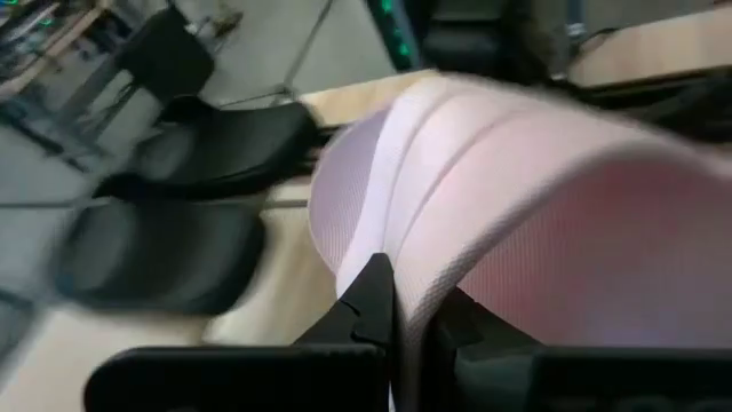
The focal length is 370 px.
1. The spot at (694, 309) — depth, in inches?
4.3 inches
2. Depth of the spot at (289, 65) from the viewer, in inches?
100.6 inches
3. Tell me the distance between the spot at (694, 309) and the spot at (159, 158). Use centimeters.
34.7 centimeters
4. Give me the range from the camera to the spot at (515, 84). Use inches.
13.0 inches
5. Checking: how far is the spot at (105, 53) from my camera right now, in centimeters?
273.5 centimeters
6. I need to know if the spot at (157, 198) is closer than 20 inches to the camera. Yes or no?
yes
